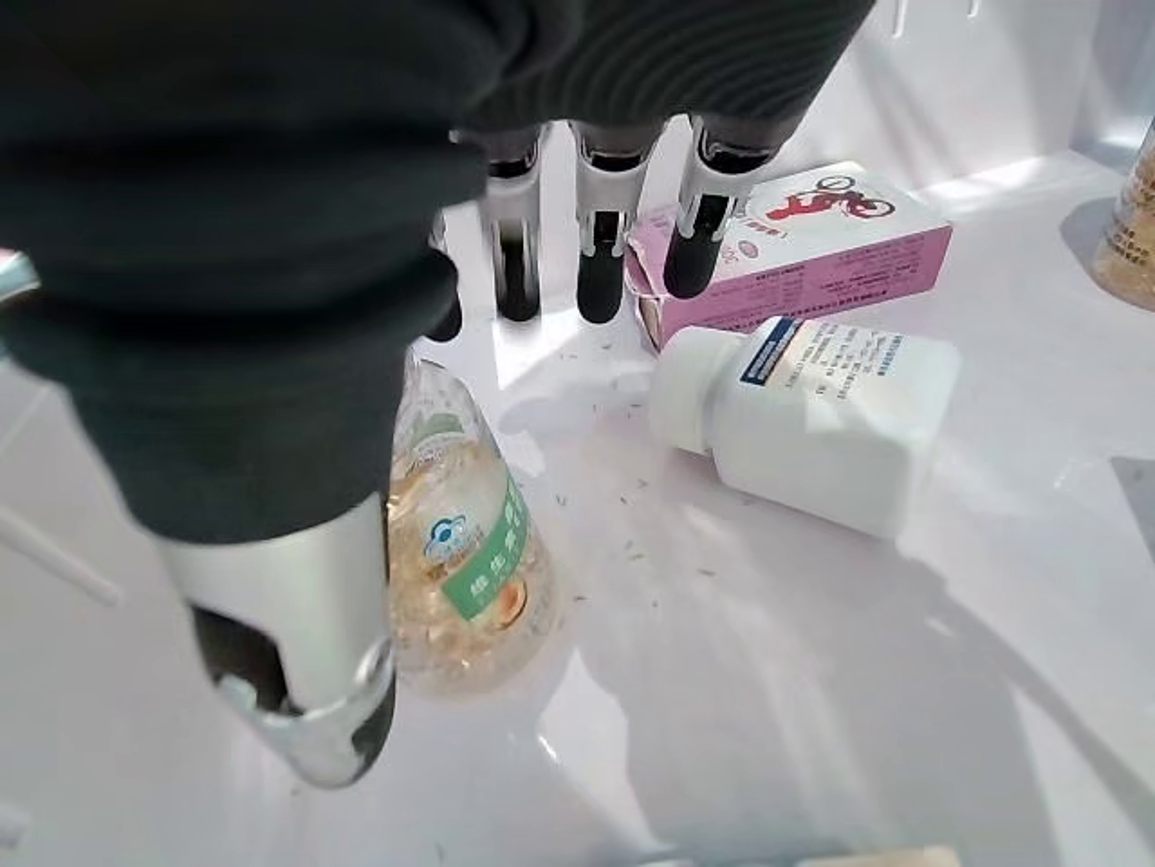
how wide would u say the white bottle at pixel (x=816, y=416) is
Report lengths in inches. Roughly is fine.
Somewhere near 2 in.

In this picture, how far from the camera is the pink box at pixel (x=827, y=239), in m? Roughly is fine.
0.20 m or so.

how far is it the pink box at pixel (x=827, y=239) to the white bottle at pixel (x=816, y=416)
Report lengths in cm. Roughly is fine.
11 cm or so.

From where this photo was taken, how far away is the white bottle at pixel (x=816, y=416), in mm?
About 128 mm from the camera.

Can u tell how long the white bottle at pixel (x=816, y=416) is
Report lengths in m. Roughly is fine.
around 0.07 m

